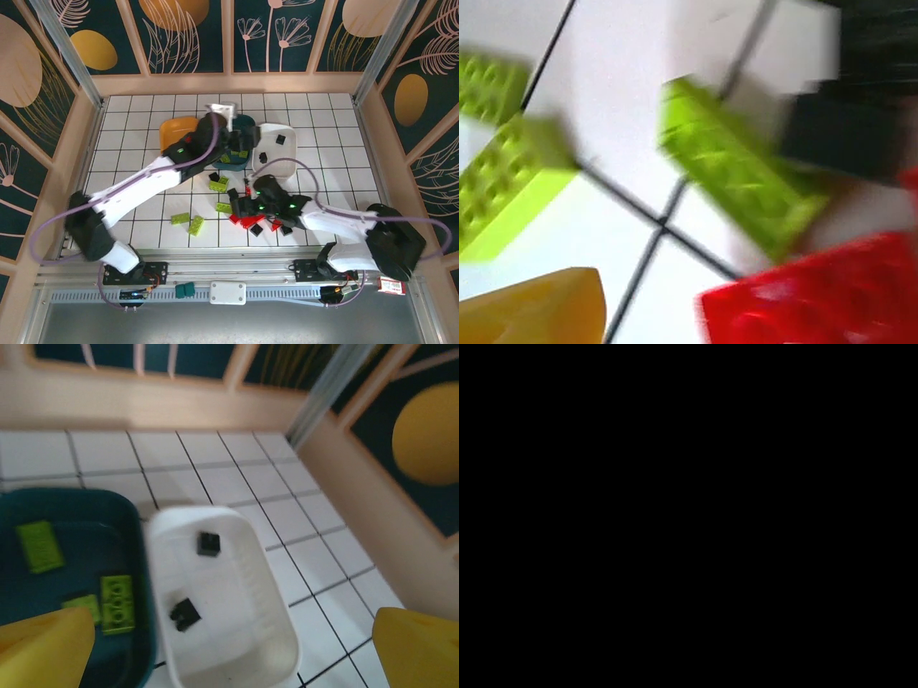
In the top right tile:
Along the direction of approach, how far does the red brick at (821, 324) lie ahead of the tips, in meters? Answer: 0.030 m.
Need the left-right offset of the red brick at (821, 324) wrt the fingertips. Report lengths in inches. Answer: From here, 0.6 in to the right.
